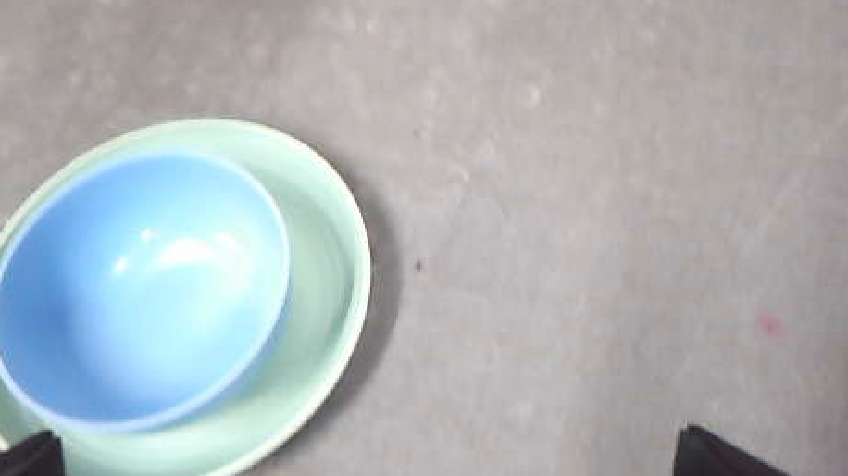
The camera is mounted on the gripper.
Query: The blue bowl at (141, 284) remains still. In the picture, must the green plate at (178, 460) travel down or up to get to it?
[1] down
[2] up
Result: 2
Query: The gripper won't move. Which way, right or left in this image, does the blue bowl at (141, 284) have to travel to get in line with it?
[1] right
[2] left
Result: 1
Query: Which horizontal way, in image terms, does the green plate at (178, 460) need to be moved to align with the gripper?
[1] right
[2] left
Result: 1
Query: Hey, if I nudge the gripper 0.4 m forward, are the fingertips going to end up past the blue bowl at (141, 284)?
[1] No
[2] Yes
Result: 2
Query: Would advancing the gripper 0.5 m along its pointing direction leave the fingertips short of the point level with the green plate at (178, 460)?
[1] Yes
[2] No
Result: 2
